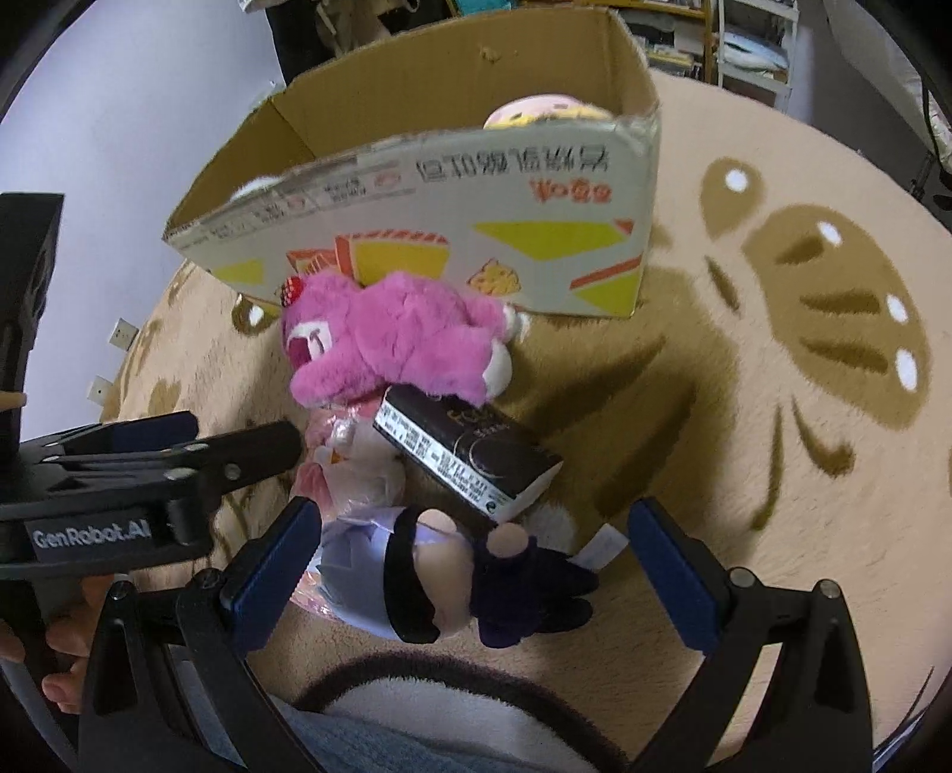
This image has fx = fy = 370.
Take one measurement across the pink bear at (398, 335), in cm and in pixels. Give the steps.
Actual size ≈ 4.4 cm
Edge pixels: (398, 271), (399, 382)
Size in pixels = √((399 − 398)² + (382 − 271)²) = 111 px
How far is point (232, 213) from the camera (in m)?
0.118
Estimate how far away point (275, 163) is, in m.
0.205
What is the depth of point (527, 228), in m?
0.117
